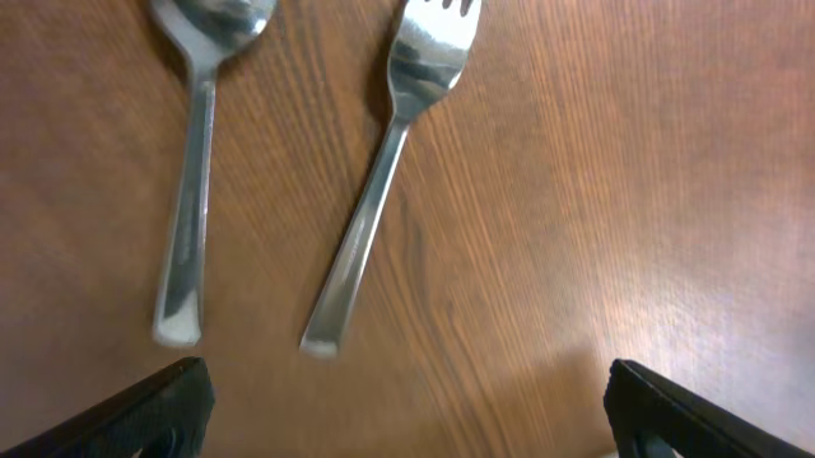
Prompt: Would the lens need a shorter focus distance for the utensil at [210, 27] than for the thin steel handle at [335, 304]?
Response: Yes

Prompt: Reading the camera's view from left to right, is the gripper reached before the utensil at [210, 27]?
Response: No

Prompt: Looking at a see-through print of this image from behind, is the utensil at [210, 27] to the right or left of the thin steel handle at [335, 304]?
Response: Right

